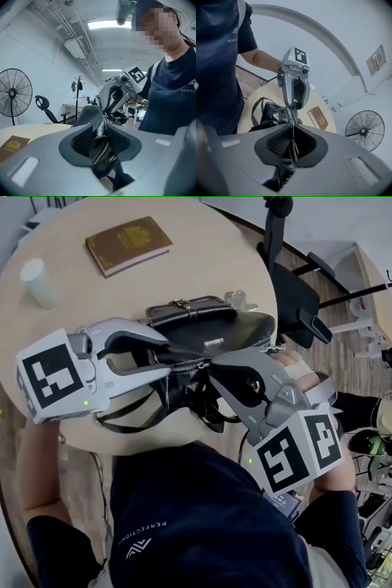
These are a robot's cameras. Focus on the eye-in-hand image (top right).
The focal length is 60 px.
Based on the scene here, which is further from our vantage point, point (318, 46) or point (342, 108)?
point (342, 108)

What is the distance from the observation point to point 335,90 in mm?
1139

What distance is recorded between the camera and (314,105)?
2.085ft

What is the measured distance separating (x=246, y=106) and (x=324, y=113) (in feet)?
2.508

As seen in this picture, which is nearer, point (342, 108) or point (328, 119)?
point (328, 119)

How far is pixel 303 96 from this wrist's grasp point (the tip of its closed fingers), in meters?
0.090

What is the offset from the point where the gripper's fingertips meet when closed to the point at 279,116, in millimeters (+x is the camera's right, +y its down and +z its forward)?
(-25, -5, 20)

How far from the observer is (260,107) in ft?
1.106

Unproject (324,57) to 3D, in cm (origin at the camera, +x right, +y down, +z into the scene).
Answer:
(50.1, -65.0, 75.9)

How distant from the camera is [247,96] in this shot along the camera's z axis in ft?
3.227

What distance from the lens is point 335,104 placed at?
4.544 feet

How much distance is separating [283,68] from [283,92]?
7.4 centimetres

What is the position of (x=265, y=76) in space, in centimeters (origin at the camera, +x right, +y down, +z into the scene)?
(-69.7, -51.6, 126.7)

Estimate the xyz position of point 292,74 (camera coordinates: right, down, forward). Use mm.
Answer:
(-5, -74, 173)

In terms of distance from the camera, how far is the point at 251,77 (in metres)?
1.209

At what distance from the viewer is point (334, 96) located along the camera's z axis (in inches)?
48.47

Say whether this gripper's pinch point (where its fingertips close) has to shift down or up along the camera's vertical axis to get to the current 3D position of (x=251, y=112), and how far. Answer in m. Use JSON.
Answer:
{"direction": "down", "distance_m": 0.042}

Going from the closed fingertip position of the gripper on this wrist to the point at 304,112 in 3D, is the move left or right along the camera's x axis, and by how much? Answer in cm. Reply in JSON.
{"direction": "right", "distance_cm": 10.8}

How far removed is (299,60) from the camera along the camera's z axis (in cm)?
16.3

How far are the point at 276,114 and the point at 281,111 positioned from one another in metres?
0.013

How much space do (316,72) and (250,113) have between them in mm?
1124

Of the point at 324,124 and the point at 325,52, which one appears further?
the point at 325,52

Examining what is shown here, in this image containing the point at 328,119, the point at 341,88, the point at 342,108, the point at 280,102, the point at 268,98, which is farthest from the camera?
the point at 342,108

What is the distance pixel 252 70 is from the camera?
1.180m

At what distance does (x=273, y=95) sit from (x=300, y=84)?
312mm

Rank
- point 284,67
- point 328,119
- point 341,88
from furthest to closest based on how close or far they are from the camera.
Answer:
point 341,88 → point 328,119 → point 284,67

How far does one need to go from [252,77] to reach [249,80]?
0.120 metres
